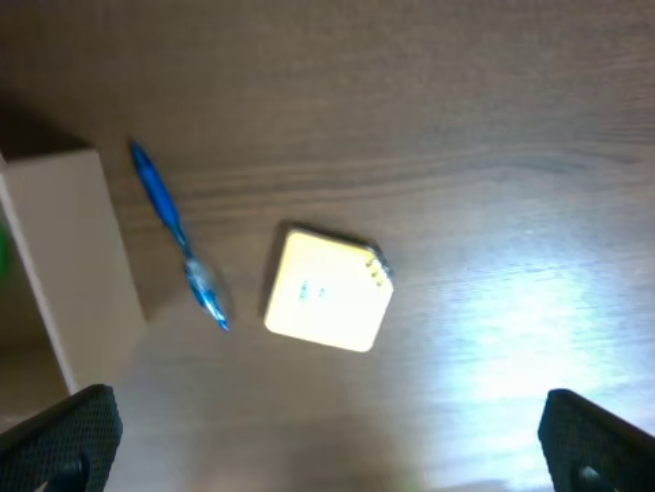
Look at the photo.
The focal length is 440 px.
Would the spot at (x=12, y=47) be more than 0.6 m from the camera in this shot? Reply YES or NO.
NO.
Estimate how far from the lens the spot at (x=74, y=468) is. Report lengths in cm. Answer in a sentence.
The camera sees the spot at (x=74, y=468) at a depth of 8.1 cm.
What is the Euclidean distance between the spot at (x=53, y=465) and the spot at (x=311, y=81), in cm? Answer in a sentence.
The actual distance between the spot at (x=53, y=465) and the spot at (x=311, y=81) is close to 25.9 cm.
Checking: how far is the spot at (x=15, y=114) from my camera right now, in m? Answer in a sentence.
Relative to the camera, the spot at (x=15, y=114) sits at a depth of 0.285 m.
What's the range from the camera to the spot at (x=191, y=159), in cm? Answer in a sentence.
From the viewpoint of this photo, the spot at (x=191, y=159) is 29.9 cm away.
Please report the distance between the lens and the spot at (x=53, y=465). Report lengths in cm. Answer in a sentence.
The estimated depth of the spot at (x=53, y=465) from the camera is 7.4 cm.
